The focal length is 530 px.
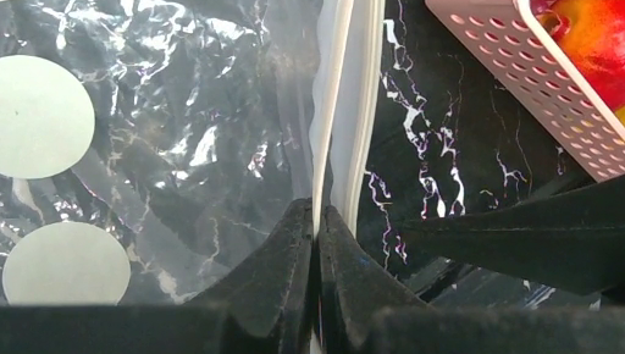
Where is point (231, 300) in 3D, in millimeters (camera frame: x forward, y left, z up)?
(81, 12, -19)

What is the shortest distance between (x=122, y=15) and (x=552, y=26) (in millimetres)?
231

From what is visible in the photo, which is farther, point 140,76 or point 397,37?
point 397,37

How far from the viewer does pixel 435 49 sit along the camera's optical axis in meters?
0.32

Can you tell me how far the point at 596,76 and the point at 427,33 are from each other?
0.321 ft

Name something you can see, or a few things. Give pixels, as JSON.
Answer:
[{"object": "zipper", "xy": [369, 36]}]

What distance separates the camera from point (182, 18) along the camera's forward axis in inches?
9.70

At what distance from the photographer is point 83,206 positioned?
9.85 inches

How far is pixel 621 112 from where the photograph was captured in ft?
1.13

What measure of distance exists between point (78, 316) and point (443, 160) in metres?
0.33

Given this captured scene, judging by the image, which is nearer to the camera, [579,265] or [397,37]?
[579,265]

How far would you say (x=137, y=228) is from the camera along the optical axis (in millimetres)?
265

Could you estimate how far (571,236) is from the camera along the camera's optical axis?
0.502ft

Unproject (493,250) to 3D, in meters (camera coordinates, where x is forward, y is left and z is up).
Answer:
(0.180, -0.062, -0.025)

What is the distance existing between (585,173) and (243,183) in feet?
0.96

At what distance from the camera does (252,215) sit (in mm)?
293

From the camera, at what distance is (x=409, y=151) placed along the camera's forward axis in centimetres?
33.2

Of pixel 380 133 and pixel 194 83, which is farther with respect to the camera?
pixel 380 133
